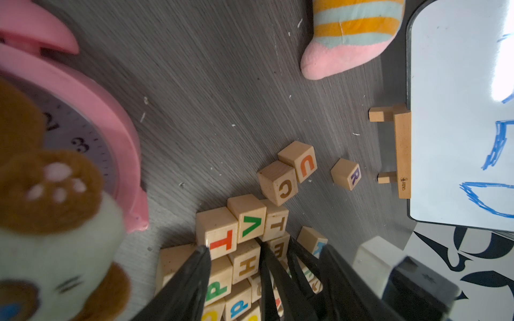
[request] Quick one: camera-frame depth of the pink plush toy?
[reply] 13.9 cm
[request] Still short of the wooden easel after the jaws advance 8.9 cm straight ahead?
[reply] Yes
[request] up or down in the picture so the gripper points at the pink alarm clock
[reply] Up
